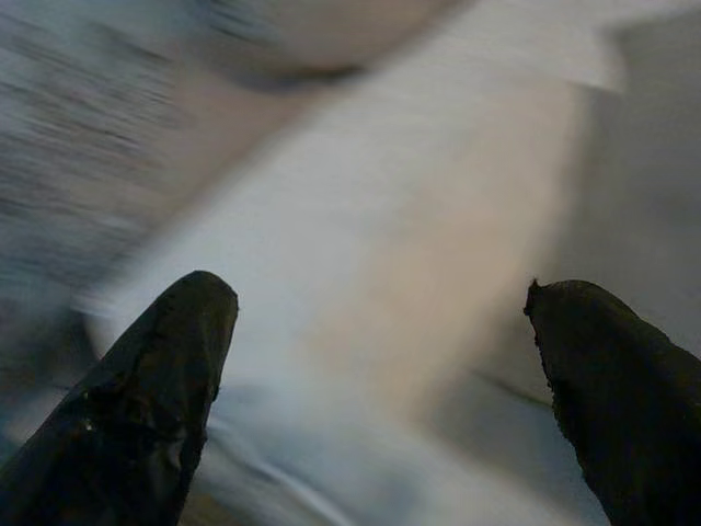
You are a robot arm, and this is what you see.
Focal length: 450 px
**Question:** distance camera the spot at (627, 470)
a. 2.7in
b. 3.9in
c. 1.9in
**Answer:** a. 2.7in

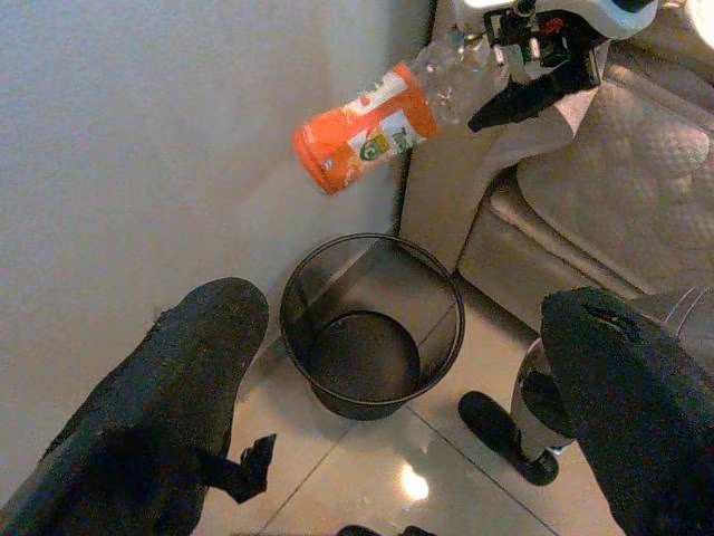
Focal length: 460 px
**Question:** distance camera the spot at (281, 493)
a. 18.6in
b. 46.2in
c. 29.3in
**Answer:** c. 29.3in

